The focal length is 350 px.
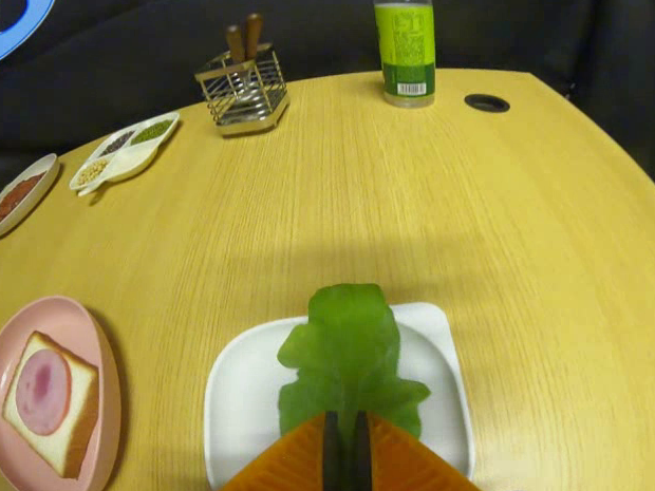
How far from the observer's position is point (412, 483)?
7.7cm

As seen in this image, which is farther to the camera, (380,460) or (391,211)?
(391,211)

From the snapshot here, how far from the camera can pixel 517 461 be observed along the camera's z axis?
126mm

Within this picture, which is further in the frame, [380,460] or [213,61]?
[213,61]

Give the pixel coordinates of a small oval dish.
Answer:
(19, 194)

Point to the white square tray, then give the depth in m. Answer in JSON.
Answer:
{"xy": [241, 403], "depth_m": 0.179}

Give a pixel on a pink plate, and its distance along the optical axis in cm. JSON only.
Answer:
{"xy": [104, 393], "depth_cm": 16.7}

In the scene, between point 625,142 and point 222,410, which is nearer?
point 222,410

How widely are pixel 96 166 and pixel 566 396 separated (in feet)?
1.999

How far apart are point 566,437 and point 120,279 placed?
36.7cm

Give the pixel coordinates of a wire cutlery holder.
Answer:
(243, 87)

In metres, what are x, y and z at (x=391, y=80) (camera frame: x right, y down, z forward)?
(0.073, -0.234, 0.376)

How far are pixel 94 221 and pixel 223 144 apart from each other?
199mm

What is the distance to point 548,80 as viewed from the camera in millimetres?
601

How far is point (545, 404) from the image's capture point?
14.4 cm

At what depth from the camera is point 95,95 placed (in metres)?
0.516

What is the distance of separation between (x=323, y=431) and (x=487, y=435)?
94 mm

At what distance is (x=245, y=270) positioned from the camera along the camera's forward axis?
0.842 ft

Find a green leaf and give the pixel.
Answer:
(347,351)

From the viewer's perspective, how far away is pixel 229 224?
0.300 meters

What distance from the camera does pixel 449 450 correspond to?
138 millimetres

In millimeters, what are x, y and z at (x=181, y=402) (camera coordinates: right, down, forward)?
(-96, 112, 186)

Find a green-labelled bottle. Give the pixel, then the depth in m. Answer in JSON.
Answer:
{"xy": [405, 39], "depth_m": 0.314}
